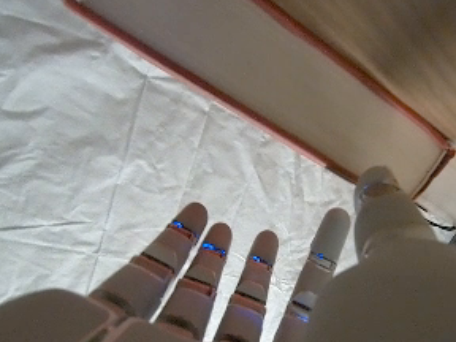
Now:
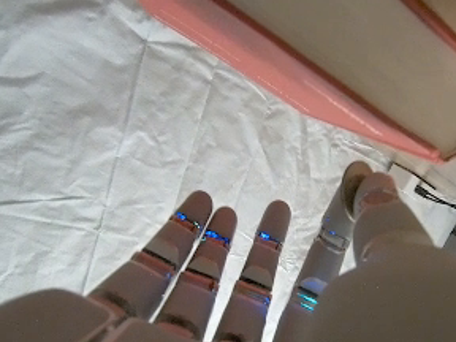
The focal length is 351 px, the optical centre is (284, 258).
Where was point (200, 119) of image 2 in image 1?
[197, 147]
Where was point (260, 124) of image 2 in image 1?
[255, 151]
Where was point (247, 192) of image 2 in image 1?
[243, 215]
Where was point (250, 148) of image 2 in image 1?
[245, 173]
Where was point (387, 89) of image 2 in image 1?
[344, 146]
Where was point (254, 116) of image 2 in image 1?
[248, 144]
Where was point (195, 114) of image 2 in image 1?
[192, 143]
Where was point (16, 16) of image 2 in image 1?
[24, 56]
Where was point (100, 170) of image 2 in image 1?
[100, 196]
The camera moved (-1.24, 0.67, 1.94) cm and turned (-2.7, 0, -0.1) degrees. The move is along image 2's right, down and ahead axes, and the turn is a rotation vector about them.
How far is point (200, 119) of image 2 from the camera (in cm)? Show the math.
In image 1: (197, 147)
Lens distortion: small, but non-square pixels can throw off triangulation
Depth ≈ 61.4 cm
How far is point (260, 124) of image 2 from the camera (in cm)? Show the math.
In image 1: (255, 151)
Lens distortion: small, but non-square pixels can throw off triangulation
Depth ≈ 67.2 cm
